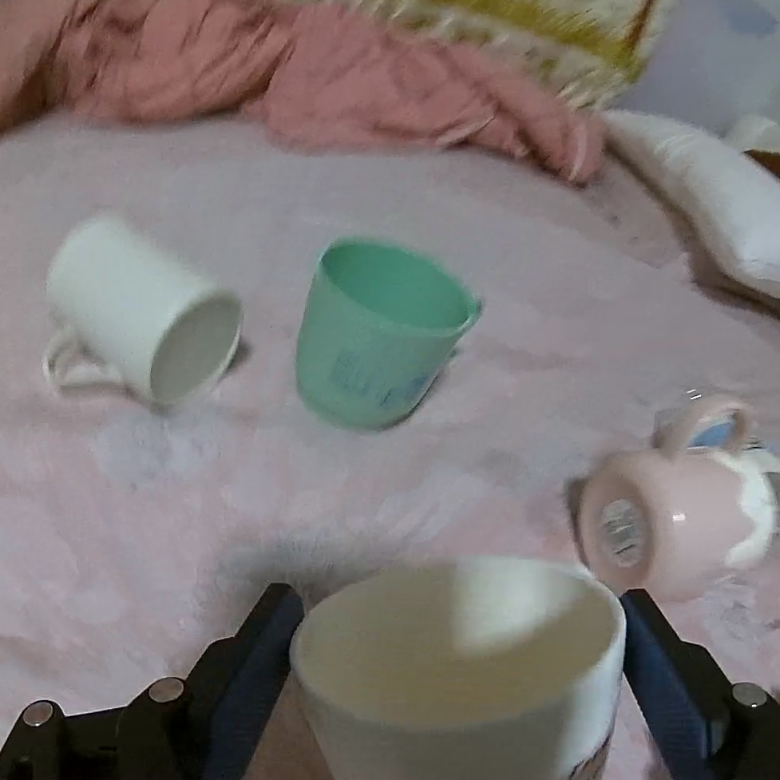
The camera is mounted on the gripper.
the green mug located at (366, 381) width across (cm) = 8
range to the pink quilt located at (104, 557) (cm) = 17
